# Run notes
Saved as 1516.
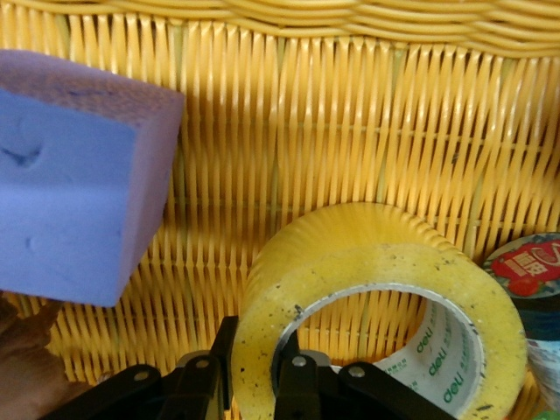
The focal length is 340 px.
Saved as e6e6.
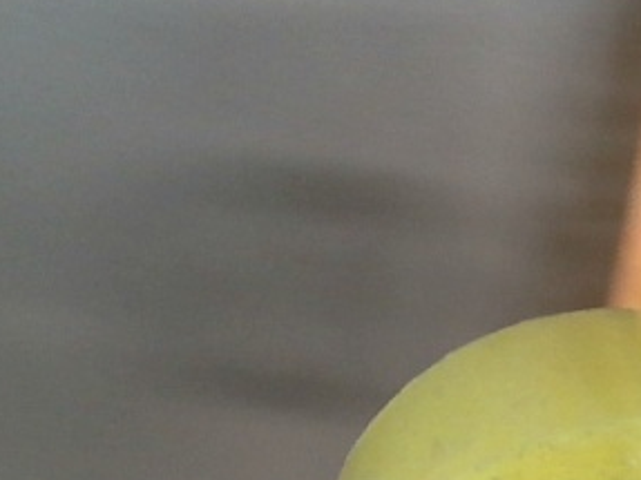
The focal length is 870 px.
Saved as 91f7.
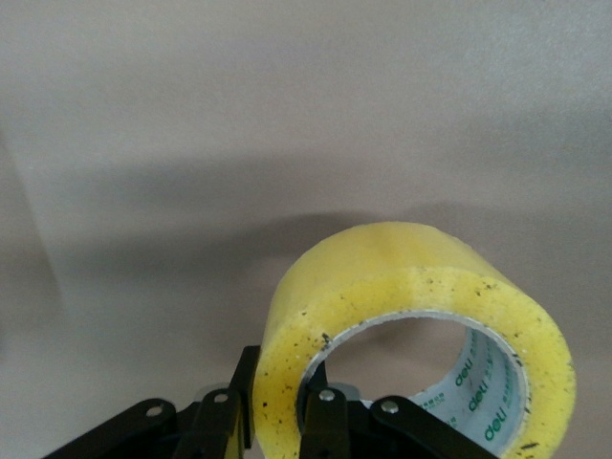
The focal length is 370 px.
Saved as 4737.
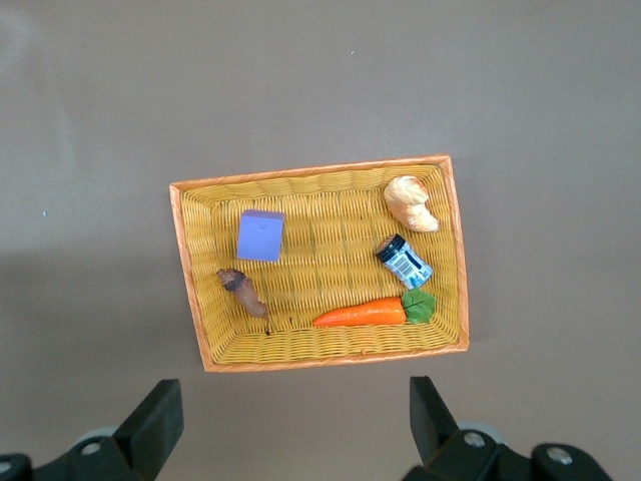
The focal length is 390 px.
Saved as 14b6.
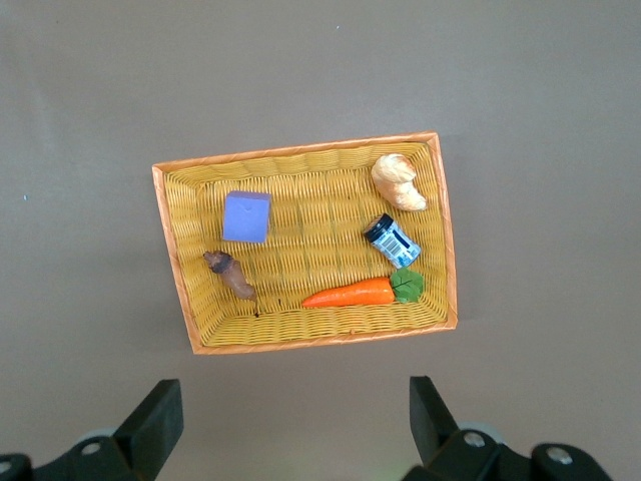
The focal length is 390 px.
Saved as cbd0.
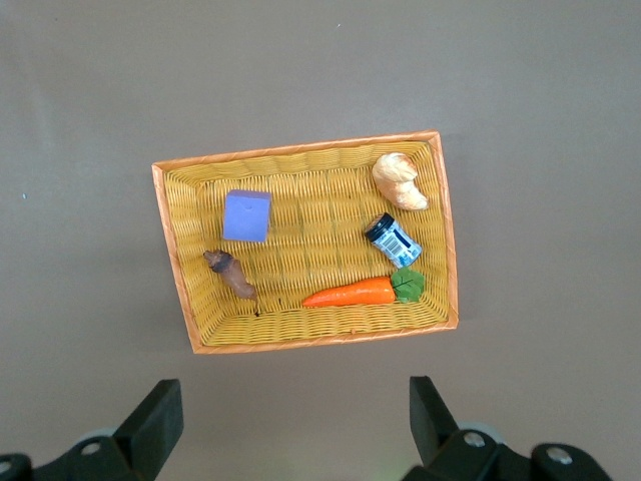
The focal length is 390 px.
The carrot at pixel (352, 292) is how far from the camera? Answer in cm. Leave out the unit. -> 59.0
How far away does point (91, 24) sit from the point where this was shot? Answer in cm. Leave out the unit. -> 56.2
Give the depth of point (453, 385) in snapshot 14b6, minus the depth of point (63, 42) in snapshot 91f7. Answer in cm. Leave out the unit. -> 40.5
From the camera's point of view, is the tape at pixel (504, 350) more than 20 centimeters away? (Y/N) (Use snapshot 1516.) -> N
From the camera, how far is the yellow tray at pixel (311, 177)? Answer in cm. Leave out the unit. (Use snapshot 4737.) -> 54.3
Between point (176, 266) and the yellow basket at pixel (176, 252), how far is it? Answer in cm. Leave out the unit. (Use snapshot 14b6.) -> 2.0
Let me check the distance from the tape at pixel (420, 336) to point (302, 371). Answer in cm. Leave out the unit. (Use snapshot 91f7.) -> 15.4
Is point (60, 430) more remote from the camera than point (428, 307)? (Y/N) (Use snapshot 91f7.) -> Y
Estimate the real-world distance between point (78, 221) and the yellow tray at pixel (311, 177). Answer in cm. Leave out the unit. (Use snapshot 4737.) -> 39.3
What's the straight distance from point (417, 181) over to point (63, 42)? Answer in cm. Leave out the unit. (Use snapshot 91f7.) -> 24.4
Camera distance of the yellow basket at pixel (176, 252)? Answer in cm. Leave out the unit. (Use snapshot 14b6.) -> 54.2
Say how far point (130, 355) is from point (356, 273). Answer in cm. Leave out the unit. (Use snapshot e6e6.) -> 12.2
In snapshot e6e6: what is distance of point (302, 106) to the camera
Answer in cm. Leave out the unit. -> 37.3
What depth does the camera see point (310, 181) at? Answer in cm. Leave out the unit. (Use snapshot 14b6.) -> 59.0
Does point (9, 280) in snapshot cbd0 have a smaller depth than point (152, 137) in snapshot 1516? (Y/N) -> N
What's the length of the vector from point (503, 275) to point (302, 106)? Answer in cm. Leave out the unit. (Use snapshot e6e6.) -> 11.2
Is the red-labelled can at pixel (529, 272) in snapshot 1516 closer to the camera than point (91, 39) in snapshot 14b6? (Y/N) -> Y
